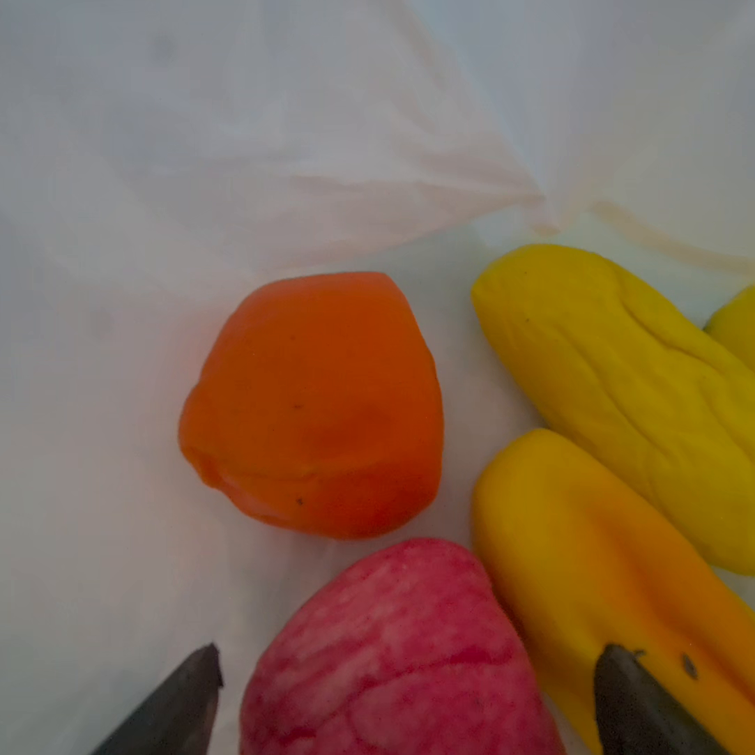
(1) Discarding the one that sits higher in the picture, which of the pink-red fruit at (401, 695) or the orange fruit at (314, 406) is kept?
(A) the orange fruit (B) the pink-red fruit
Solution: B
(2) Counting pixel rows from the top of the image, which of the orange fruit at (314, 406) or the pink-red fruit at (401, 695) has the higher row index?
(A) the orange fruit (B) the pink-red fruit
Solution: B
